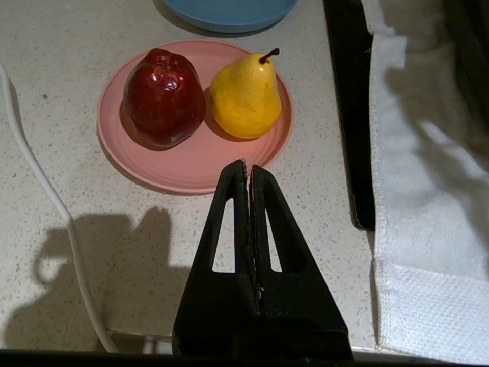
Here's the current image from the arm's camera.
What's the minimum gripper opening that fits around the red apple at (164, 95)? A rough figure will do.
Answer:
7 cm
Before I do anything, I need to know how wide the yellow pear at (245, 100) is. A rough figure will do.
Answer:
6 cm
Kindly provide the distance between the yellow pear at (245, 100) and the red apple at (164, 95). A rough figure will do.
Answer:
7 cm
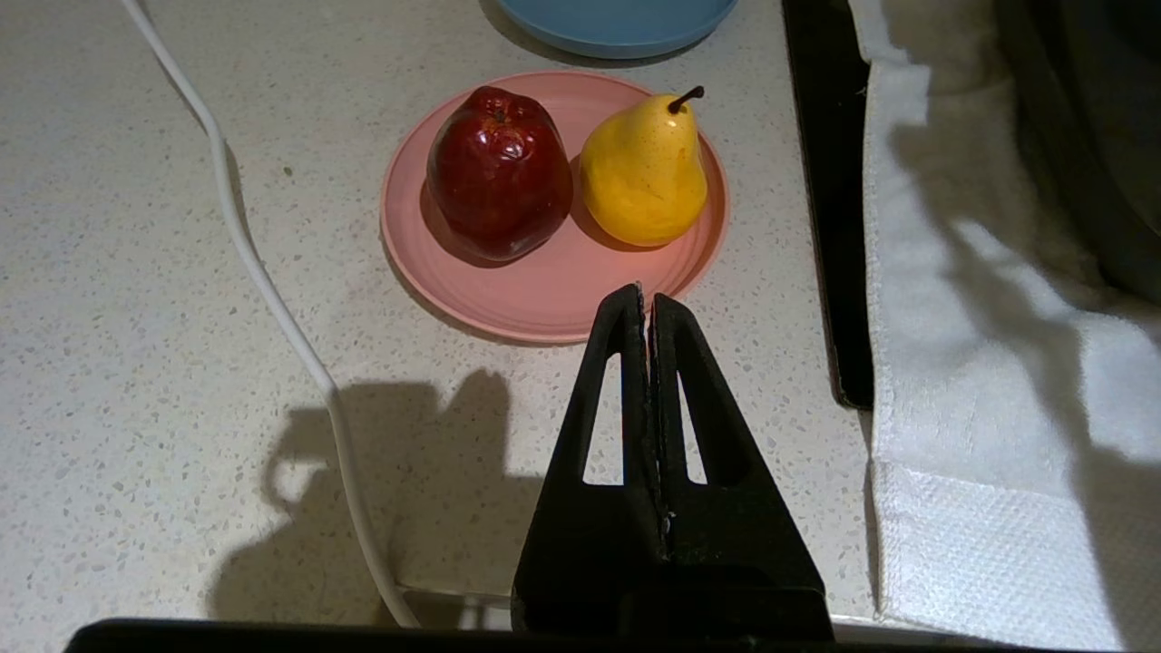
Kindly provide the distance between the yellow pear at (642, 175) and the red apple at (497, 161). A rough figure will do.
Answer:
7 cm
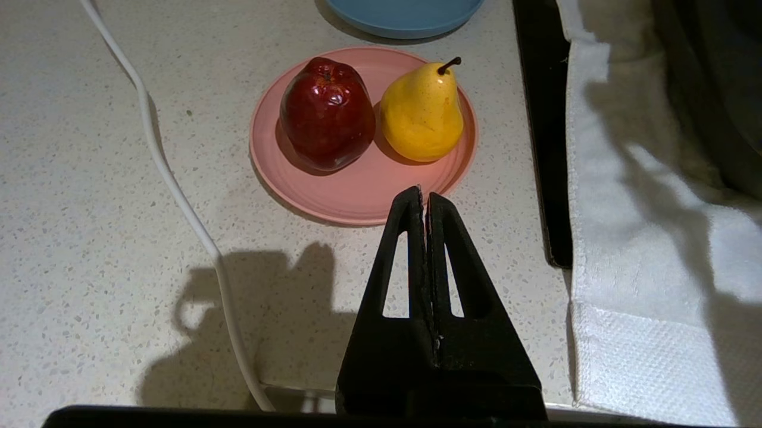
Kindly provide the distance between the pink plate at (345, 197) and the red apple at (326, 109). A rough figure will do.
Answer:
8 cm
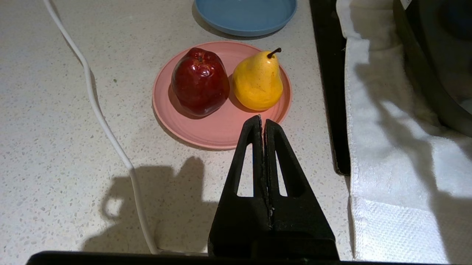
Kindly provide the distance between the red apple at (200, 82) and the pink plate at (210, 131). A rough figure will do.
Answer:
7 cm
